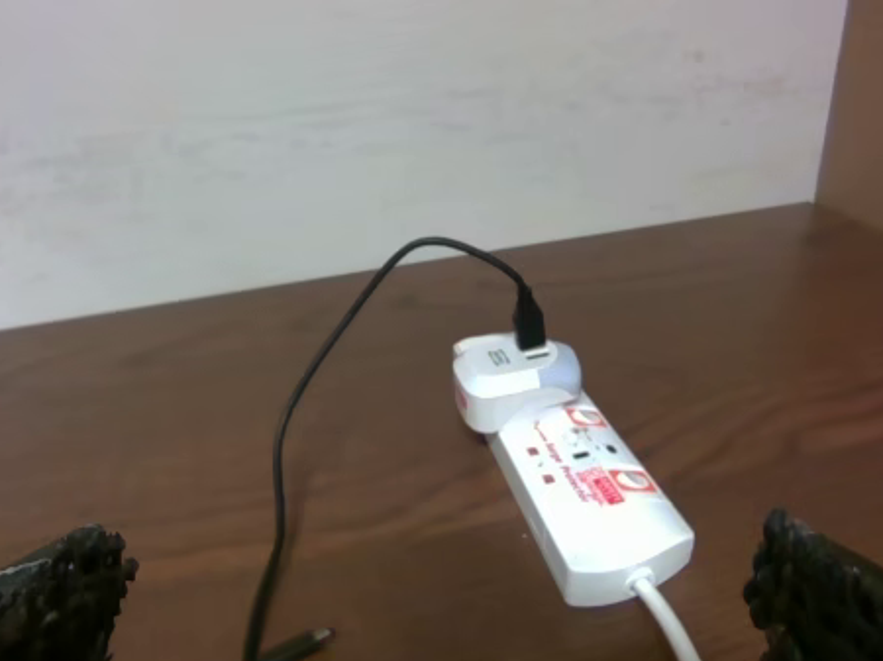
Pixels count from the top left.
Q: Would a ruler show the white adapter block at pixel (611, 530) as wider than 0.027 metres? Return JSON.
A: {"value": true}
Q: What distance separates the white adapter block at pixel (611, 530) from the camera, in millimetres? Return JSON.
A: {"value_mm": 283}
